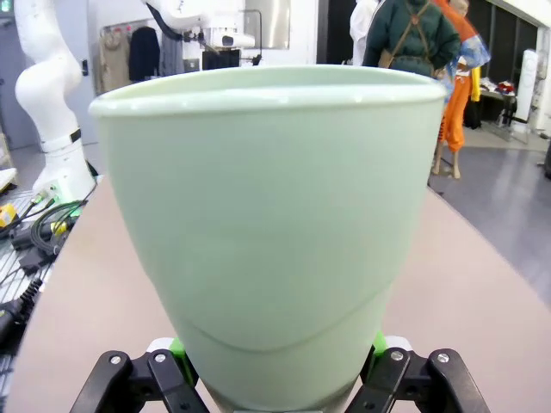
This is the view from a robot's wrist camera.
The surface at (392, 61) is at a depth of 1.57 m.
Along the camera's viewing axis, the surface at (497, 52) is 4.03 m out.
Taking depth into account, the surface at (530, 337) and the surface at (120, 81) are 4.19 m apart.
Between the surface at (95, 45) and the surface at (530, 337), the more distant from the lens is the surface at (95, 45).
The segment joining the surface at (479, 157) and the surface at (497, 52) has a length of 2.89 m.
